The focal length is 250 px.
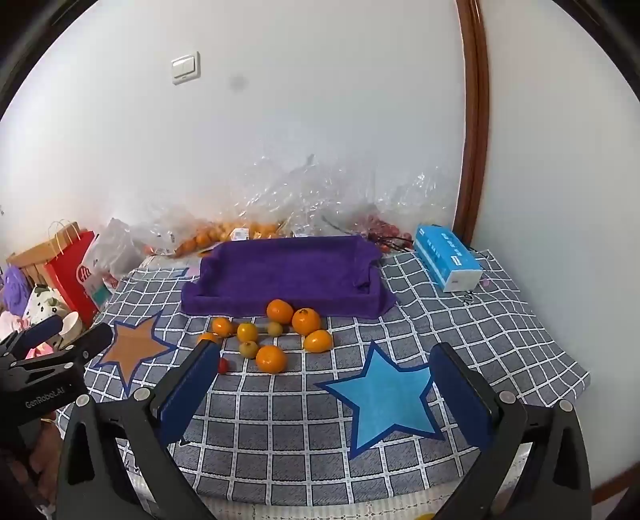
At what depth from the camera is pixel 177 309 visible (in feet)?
1.356

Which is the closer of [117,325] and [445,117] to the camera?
[117,325]

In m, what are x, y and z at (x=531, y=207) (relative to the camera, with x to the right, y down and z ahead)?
(0.471, -0.149, 0.401)

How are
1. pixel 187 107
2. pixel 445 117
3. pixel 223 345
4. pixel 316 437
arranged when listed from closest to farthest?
pixel 316 437
pixel 223 345
pixel 187 107
pixel 445 117

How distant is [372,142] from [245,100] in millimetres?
356

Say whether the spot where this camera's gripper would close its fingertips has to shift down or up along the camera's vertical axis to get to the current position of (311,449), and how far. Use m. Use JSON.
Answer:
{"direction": "down", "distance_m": 0.164}

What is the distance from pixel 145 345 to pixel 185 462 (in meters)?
0.231

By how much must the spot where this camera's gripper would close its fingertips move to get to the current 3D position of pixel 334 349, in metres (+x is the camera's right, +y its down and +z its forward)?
(0.013, 0.076, 0.218)

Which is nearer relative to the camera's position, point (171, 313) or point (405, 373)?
point (405, 373)

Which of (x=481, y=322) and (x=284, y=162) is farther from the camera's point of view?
(x=284, y=162)

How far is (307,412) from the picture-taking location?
263 mm

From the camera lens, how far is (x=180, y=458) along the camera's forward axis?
0.642ft

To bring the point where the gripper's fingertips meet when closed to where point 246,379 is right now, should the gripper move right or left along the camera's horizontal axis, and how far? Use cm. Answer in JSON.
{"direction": "left", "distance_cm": 10.9}

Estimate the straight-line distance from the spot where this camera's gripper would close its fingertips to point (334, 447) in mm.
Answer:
191

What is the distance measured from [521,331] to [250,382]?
0.459 meters

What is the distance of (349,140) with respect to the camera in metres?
0.579

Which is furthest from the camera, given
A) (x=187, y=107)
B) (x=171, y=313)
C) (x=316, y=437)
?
(x=187, y=107)

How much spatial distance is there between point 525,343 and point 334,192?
50.5 centimetres

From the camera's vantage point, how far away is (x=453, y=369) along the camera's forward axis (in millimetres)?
86

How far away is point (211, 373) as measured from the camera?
0.097 m

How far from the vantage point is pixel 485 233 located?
1.995 feet

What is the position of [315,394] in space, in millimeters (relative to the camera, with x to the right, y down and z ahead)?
(-12, 152, 281)

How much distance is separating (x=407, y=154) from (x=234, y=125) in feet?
1.556

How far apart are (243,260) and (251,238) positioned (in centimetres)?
7.6

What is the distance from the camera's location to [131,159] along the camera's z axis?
1.754 feet

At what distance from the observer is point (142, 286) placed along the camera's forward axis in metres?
0.471

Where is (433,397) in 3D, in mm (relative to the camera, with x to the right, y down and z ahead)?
(139, 161, 266)
